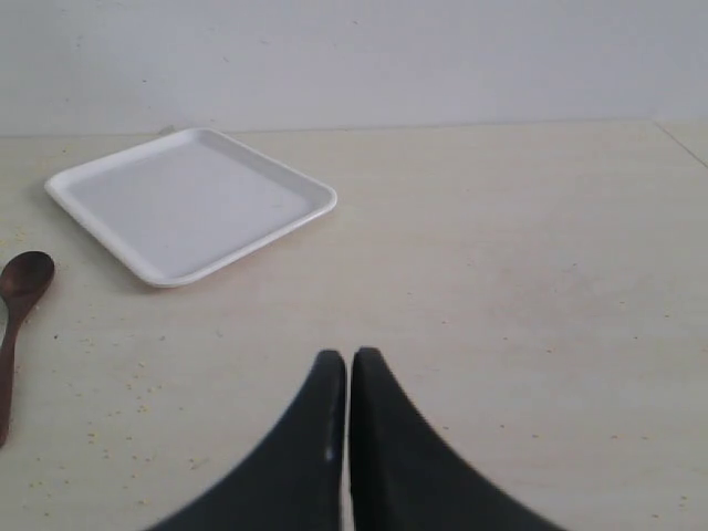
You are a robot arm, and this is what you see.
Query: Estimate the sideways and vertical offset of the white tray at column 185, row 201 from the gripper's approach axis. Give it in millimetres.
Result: The sideways and vertical offset from the gripper's axis to the white tray at column 185, row 201 is 157 mm left and 77 mm down.
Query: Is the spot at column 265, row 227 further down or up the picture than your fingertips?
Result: In the picture, the spot at column 265, row 227 appears further up.
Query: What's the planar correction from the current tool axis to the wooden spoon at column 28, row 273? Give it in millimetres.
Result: The alignment correction needed for the wooden spoon at column 28, row 273 in the tool frame is 249 mm left and 102 mm down.
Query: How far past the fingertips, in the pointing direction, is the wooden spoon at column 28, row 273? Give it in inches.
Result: Only counting the approach direction, the wooden spoon at column 28, row 273 is forward of the fingertip plane by 11.7 in.
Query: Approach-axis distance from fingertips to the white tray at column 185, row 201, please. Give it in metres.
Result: Along the gripper's pointing direction, the white tray at column 185, row 201 lies ahead of the fingertips by 0.413 m.
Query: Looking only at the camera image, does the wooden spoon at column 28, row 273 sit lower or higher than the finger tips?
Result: In the camera image, the wooden spoon at column 28, row 273 appears higher than the finger tips.
